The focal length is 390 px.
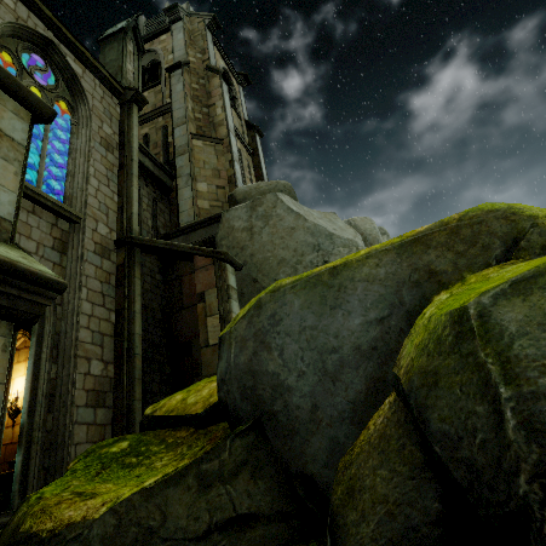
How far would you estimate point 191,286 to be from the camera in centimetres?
1340

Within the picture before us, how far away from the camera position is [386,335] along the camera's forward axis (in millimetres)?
3446

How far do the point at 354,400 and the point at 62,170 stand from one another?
43.7 feet

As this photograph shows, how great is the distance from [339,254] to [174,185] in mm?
8709

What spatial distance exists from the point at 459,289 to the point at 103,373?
9065 mm

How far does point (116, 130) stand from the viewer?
13.4m

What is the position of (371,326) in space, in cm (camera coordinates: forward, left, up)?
(356, -90, -48)

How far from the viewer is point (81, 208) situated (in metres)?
10.8

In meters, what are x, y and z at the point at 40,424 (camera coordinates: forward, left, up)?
(8.21, 4.73, -3.06)

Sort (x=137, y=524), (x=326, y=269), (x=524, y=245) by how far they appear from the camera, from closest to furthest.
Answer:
(x=524, y=245)
(x=137, y=524)
(x=326, y=269)

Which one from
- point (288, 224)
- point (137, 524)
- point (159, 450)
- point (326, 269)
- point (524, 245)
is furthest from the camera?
point (288, 224)

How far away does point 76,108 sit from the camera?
40.0 ft

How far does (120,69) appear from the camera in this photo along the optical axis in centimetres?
1437

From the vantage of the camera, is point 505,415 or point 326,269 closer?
point 505,415

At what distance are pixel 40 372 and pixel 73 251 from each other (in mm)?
3160

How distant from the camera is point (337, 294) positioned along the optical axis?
389 cm

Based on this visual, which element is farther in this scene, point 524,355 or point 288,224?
point 288,224

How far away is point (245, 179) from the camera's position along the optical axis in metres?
19.3

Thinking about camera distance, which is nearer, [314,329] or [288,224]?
[314,329]

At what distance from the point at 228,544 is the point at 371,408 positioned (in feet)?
5.35

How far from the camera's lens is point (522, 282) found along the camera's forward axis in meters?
2.01

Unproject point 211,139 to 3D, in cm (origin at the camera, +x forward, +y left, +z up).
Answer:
(1694, 272, 593)

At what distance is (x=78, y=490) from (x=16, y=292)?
214cm
